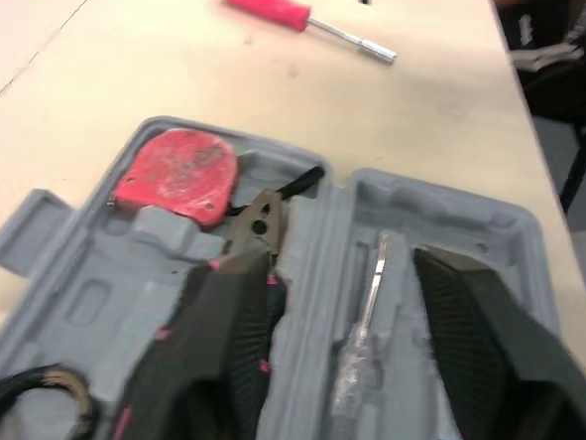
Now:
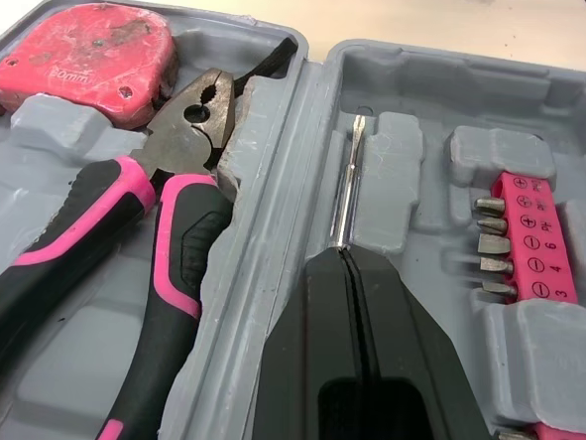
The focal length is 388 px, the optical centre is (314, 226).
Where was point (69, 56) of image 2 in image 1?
[169, 175]
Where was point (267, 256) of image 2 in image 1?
[312, 338]
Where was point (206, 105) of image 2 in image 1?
[265, 220]
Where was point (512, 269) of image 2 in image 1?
hidden
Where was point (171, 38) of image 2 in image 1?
[236, 160]
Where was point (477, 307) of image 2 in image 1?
[432, 369]
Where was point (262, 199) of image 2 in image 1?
[306, 297]
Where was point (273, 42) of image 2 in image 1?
[306, 165]
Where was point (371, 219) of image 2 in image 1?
[372, 312]
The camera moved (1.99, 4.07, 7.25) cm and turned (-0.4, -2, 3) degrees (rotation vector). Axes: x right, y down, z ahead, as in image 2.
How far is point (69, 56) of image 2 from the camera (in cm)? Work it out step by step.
Same point in image 1: (169, 175)
Lens distortion: small
With the camera's turn undone = (169, 175) rotated by (0.4, 2, -3) degrees = (182, 180)
Parallax in y = 180 - 56 = 124 px
Pixels from centre = 180 - 226 = -46 px
Depth = (focal length * move down - pixels from centre * move ahead) / parallax = (388 * 4.07 - (-46) * 7.25) / 124 = (1579.16 - (-333.5)) / 124 = 1912.66 / 124 = 15.4 cm
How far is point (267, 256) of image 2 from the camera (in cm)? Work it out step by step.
Same point in image 1: (312, 338)
Lens distortion: small
With the camera's turn undone = (312, 338) rotated by (0.4, 2, -3) degrees = (331, 335)
Parallax in y = 335 - 256 = 79 px
Pixels from centre = 335 - 226 = 109 px
Depth = (focal length * move down - pixels from centre * move ahead) / parallax = (388 * 4.07 - 109 * 7.25) / 79 = (1579.16 - 790.25) / 79 = 788.91 / 79 = 10.0 cm
